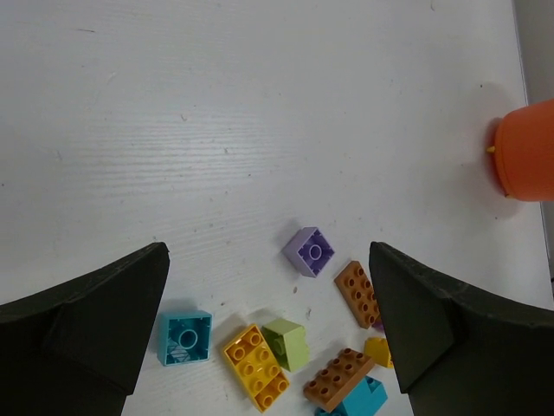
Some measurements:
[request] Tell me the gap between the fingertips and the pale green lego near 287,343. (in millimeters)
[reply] Something like 142 mm.
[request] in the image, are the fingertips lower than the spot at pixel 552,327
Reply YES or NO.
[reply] NO.
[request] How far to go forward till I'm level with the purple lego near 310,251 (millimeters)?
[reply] It's 81 mm.
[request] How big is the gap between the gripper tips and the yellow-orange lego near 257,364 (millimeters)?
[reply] Looks like 149 mm.
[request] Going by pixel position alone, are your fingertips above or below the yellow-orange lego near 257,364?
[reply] The fingertips appear above the yellow-orange lego near 257,364 in the picture.
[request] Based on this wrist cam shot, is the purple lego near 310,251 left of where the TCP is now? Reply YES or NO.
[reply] NO
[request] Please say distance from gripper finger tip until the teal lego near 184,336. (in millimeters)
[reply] Distance is 123 mm.
